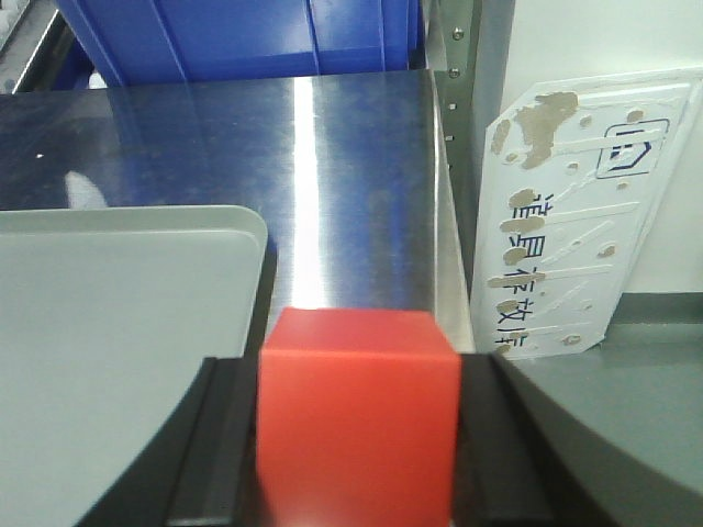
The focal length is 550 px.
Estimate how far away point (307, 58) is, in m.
0.537
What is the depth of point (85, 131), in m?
0.499
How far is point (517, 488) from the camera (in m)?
0.078
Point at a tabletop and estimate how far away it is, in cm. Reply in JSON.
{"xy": [331, 164], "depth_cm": 43.6}
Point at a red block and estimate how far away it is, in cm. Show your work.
Location: (358, 417)
Endpoints: (257, 416), (457, 420)
Apparent span = √((457 - 257)² + (420 - 416)²) = 200 px
Real span ≈ 3.2 cm
Depth = focal length · real span / apparent span = 550 · 3.2 / 200 = 8.8 cm
